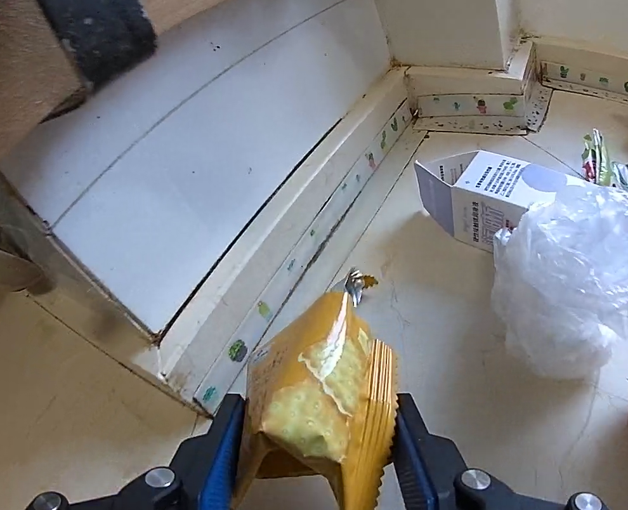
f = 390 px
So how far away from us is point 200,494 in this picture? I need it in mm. 66 mm.
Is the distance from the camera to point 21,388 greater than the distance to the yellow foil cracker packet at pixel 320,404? Yes.
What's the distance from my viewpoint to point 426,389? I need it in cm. 14.6 cm.
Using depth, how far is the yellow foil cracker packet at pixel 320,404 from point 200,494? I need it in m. 0.035 m.
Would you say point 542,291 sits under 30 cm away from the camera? Yes.
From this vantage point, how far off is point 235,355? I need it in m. 0.175 m.
